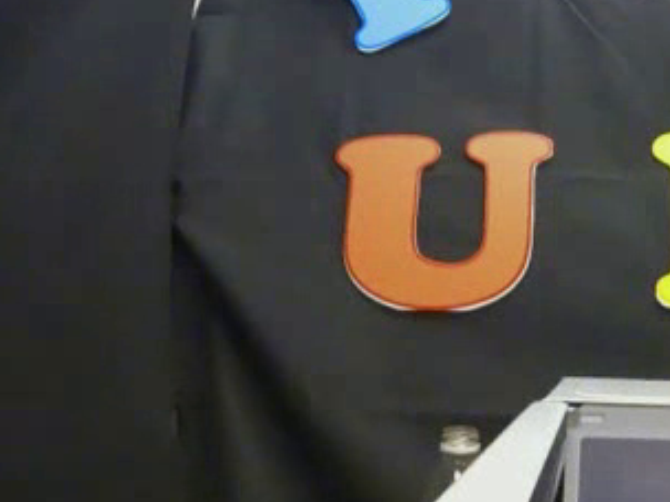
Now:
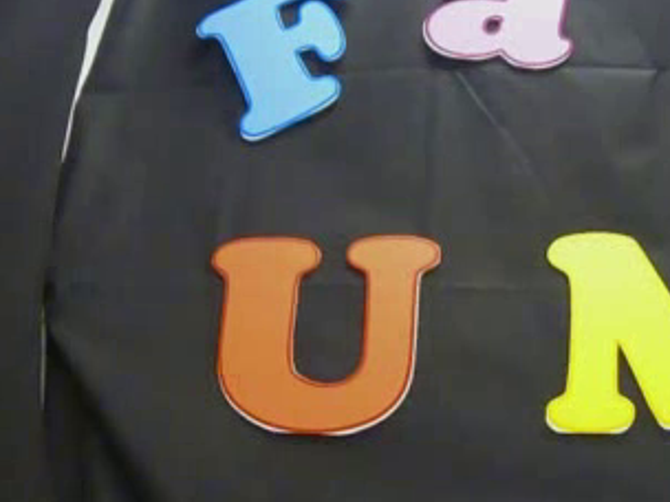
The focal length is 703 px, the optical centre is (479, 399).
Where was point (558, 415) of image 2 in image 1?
[667, 291]
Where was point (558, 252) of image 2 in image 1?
[662, 147]
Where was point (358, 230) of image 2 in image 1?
[474, 127]
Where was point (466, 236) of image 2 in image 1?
[575, 133]
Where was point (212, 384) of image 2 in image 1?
[338, 267]
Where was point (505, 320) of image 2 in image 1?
[615, 206]
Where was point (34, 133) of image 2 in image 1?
[155, 47]
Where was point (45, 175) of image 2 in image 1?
[167, 85]
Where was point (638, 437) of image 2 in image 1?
out of view
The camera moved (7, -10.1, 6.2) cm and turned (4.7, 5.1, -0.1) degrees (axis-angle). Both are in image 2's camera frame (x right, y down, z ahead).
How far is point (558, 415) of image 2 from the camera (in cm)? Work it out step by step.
Match in image 1: (667, 291)
Lens distortion: too large to triangulate
Depth ≈ 84.7 cm
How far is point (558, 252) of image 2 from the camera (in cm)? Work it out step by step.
Match in image 1: (662, 147)
Lens distortion: too large to triangulate
Depth ≈ 86.6 cm
